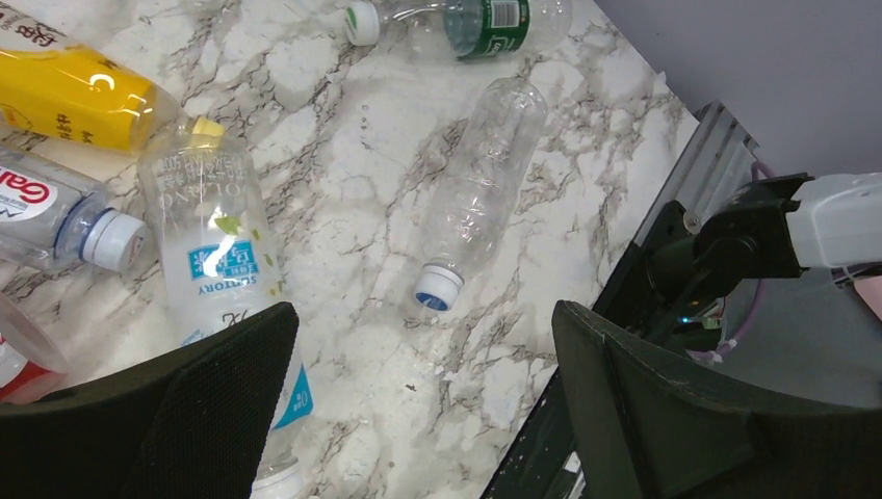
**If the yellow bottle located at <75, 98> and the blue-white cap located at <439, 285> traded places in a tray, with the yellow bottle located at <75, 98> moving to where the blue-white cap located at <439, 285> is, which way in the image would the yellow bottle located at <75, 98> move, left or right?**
right

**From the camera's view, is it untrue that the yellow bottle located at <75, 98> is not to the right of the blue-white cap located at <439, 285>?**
no

